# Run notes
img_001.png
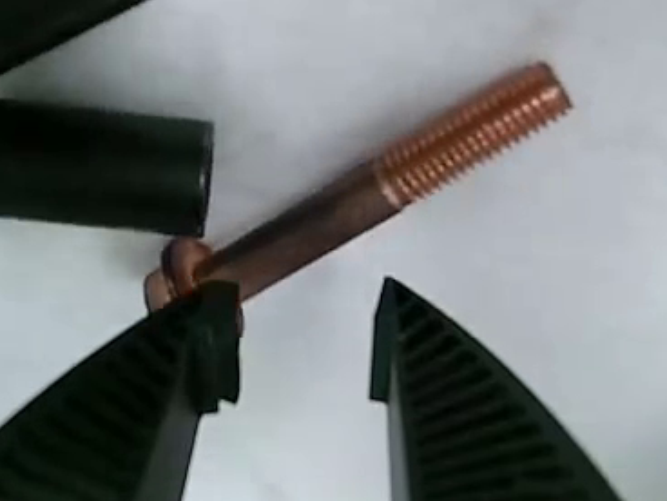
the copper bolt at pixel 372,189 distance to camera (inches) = 5.3
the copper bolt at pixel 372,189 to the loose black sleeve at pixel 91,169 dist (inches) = 1.8
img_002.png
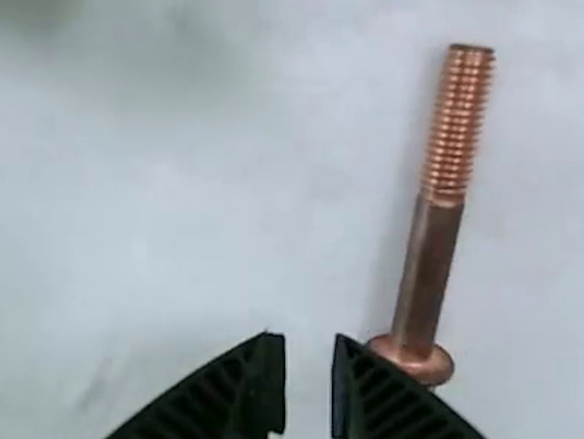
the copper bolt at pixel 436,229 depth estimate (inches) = 5.7
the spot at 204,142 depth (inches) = 5.7
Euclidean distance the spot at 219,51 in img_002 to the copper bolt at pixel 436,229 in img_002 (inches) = 2.3
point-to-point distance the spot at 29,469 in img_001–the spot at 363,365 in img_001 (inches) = 3.7
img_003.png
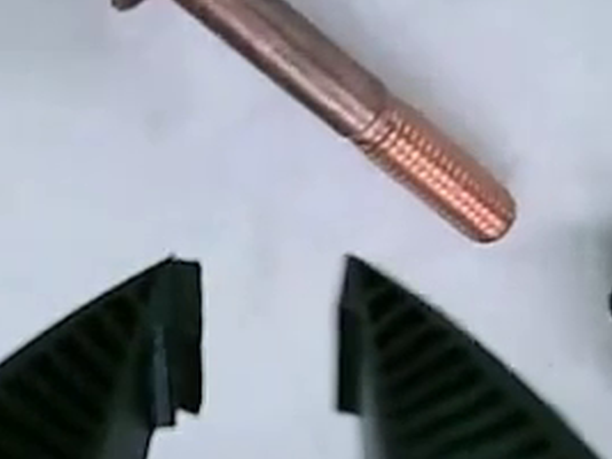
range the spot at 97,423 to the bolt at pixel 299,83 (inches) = 2.5
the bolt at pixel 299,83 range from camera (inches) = 5.8
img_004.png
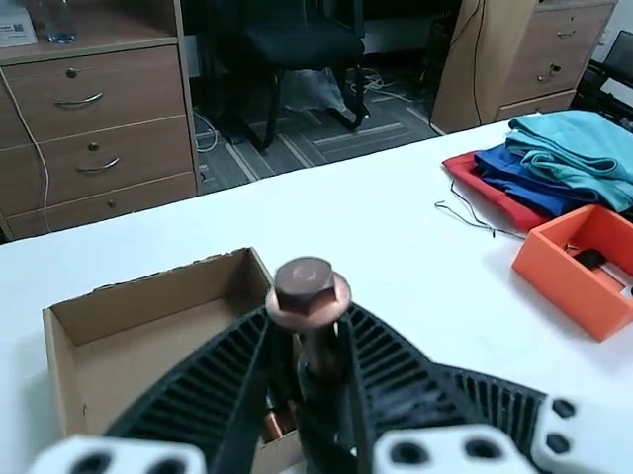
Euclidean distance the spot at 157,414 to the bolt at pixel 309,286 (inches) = 1.8
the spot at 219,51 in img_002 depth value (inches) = 5.5
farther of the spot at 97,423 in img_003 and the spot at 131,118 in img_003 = spot at 131,118 in img_003
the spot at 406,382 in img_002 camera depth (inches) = 4.5
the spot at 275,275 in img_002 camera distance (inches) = 6.1
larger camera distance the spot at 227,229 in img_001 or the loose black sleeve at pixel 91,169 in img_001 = spot at 227,229 in img_001
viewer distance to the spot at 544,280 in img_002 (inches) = 6.0
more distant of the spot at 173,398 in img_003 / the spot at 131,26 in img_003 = spot at 131,26 in img_003
